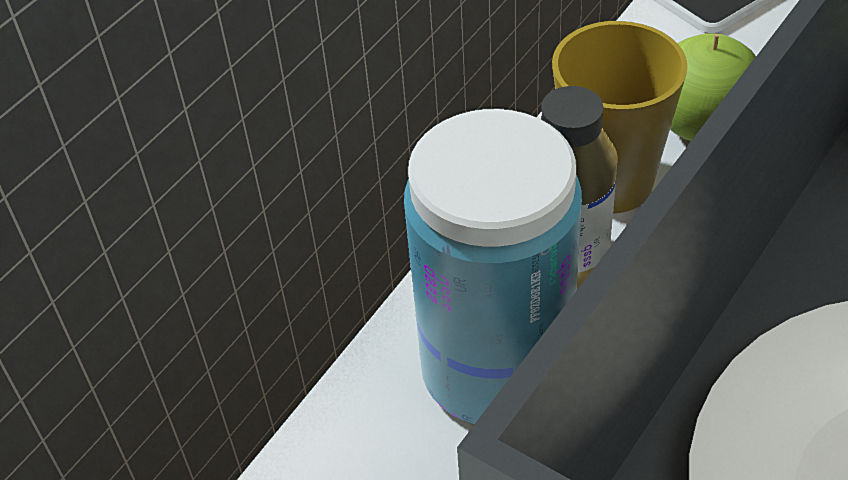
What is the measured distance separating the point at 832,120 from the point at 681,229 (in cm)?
23.2

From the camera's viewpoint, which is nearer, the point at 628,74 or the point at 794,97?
the point at 794,97

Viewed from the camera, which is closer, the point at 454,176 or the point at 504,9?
the point at 454,176

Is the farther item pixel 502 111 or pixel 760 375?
pixel 760 375

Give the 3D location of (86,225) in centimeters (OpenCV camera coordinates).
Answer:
(-25.6, -1.1, 93.1)

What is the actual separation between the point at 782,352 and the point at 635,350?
0.408 ft

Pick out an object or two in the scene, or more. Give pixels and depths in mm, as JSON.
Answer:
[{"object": "cup", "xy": [627, 79], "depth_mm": 694}]

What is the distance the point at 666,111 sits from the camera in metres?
0.642

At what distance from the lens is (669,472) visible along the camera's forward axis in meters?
0.587

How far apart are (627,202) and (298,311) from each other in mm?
640

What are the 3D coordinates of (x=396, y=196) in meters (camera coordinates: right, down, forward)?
(-0.031, -0.049, 1.372)

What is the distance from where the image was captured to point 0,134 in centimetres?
81.8

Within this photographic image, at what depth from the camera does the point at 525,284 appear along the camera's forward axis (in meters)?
0.526

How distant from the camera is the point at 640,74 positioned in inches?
27.09

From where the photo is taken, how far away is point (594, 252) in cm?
64.9

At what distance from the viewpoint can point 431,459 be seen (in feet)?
1.977

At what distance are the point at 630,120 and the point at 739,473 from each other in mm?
187

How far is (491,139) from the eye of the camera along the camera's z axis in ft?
1.744
